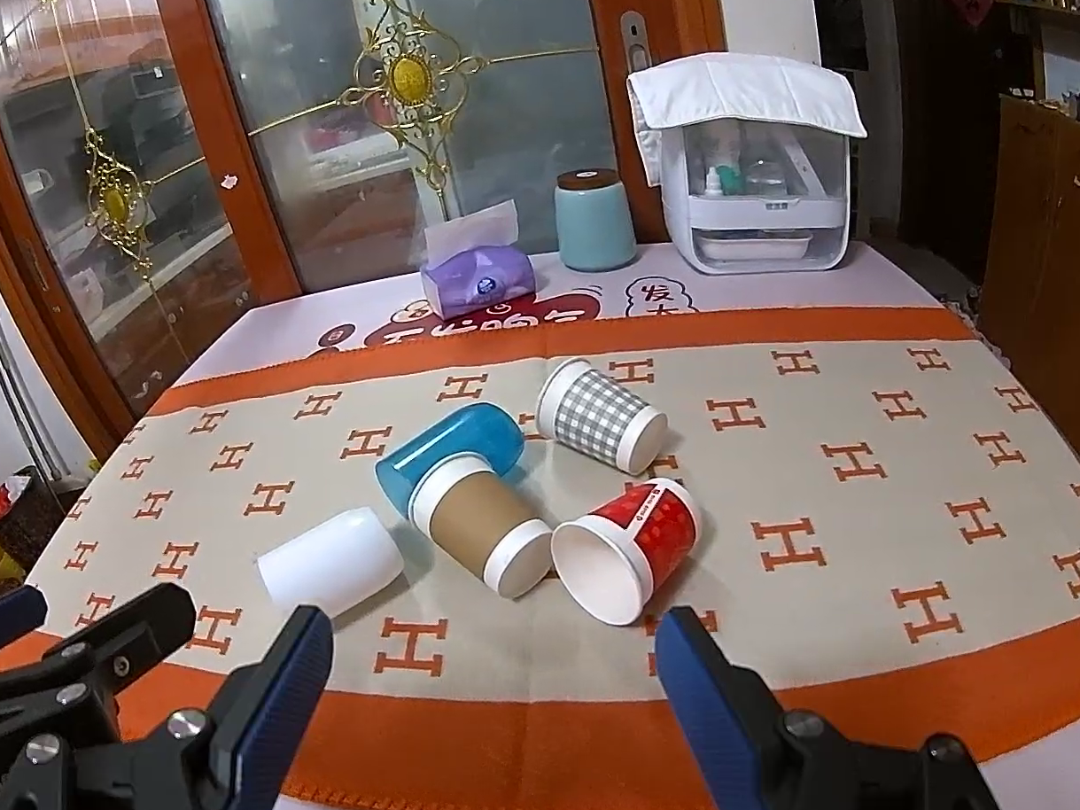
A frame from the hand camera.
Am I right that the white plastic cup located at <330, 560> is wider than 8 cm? No
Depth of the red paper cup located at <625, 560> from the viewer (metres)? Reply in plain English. The red paper cup located at <625, 560> is at a depth of 0.282 m.
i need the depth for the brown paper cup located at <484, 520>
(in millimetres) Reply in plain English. The brown paper cup located at <484, 520> is at a depth of 336 mm.
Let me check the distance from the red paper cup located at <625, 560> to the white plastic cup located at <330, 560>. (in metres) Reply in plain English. A string stretched from the red paper cup located at <625, 560> to the white plastic cup located at <330, 560> would measure 0.189 m.
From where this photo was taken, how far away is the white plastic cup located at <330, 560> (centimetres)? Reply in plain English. Along the camera's viewing axis, the white plastic cup located at <330, 560> is 34.5 cm out.
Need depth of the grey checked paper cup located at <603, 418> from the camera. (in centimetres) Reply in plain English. The camera is separated from the grey checked paper cup located at <603, 418> by 39.4 cm.
